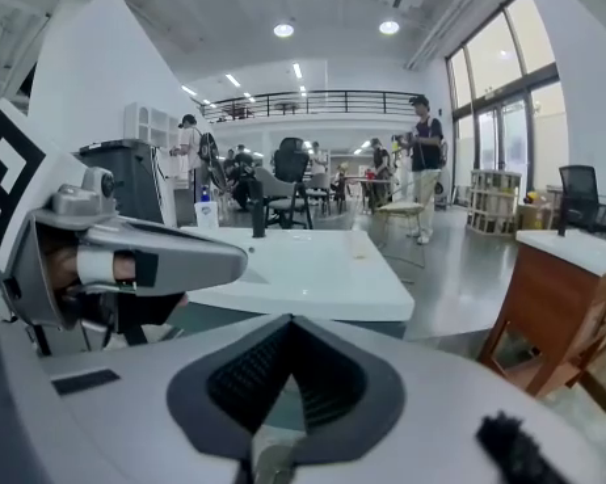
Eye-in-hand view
Point column 285, row 45 is at a depth of 4.41 metres.
Out of point column 306, row 310 and point column 303, row 37, the one further from the camera is point column 303, row 37.
Weighing point column 247, row 57 against point column 446, row 84 for camera distance, the nearer is point column 446, row 84.
Point column 192, row 53 appears at a camera distance of 4.37 metres.
